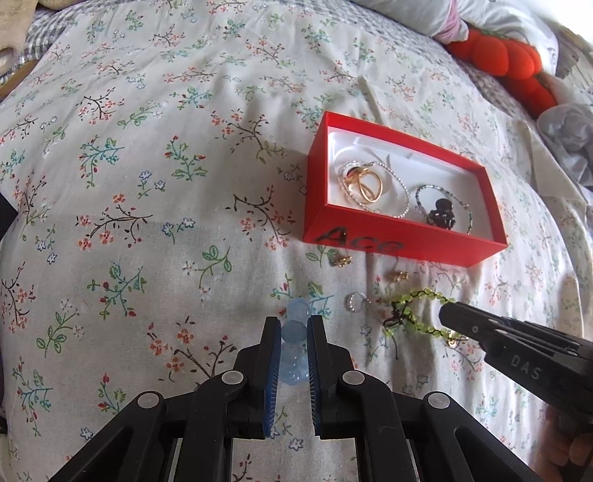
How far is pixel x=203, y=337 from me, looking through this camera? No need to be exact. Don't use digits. sixteen centimetres
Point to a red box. x=393, y=243
